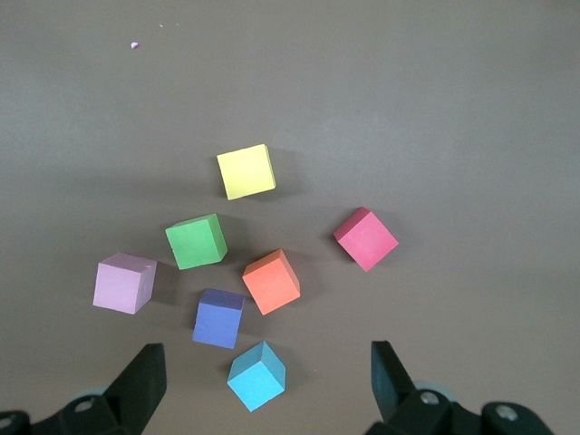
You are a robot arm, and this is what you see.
Does nudging the pink block at pixel (363,236) on its right side, as the camera sees it, move it closer or farther, relative to the green block at pixel (196,239)?
closer

If the green block at pixel (196,239) were pushed sideways toward the image's nearest edge, would it go left or right?
left

If this photo were flipped upside down, would the red block at pixel (270,280) appear below the yellow block at pixel (246,168)?
no

Seen from the reverse side of a transparent slide of this photo, which side of the yellow block at pixel (246,168) is the pink block at pixel (363,236) on: left or right?
left

